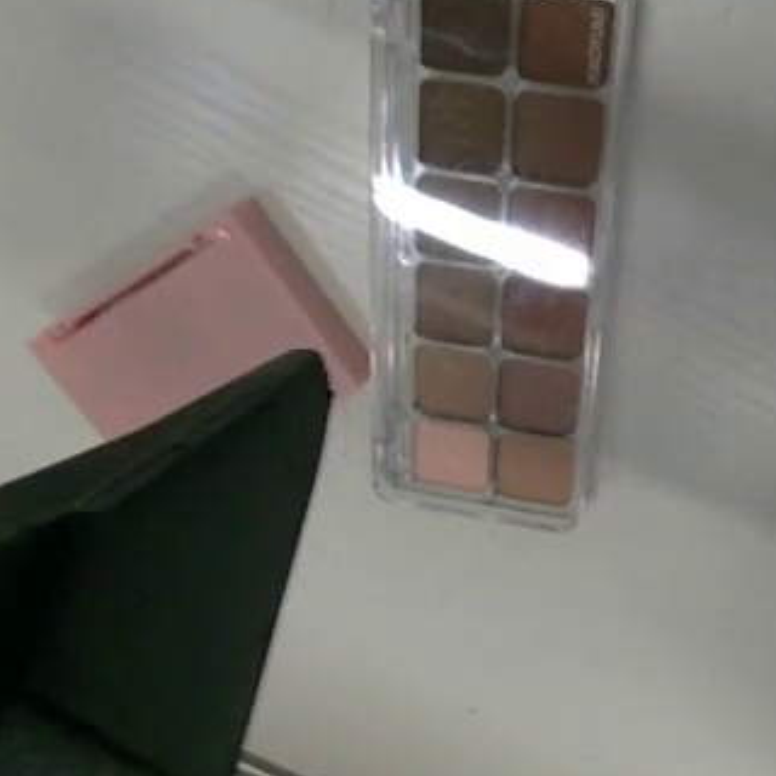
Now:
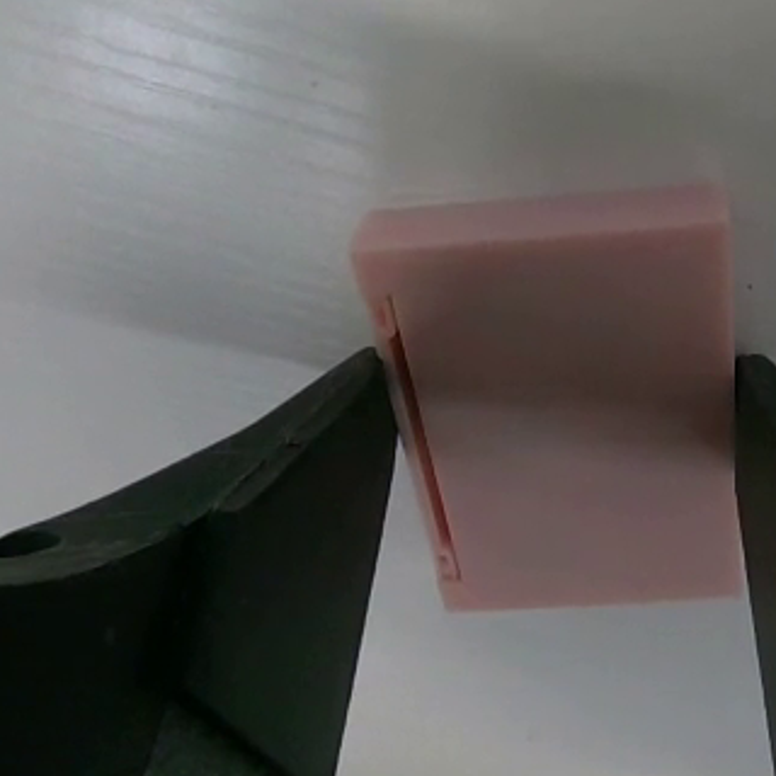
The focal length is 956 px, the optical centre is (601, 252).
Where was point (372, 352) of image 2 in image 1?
on the gripper
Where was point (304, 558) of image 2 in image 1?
on the gripper
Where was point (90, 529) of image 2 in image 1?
on the gripper
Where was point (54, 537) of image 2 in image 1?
on the gripper
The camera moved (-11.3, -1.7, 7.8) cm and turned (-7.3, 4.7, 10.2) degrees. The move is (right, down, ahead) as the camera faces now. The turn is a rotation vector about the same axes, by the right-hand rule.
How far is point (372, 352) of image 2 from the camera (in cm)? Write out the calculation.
Same point in image 1: it moves with the camera, so can't triangulate
Estimated depth ≈ 14.2 cm
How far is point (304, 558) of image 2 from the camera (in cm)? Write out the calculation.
Same point in image 1: it moves with the camera, so can't triangulate
Estimated depth ≈ 10.2 cm
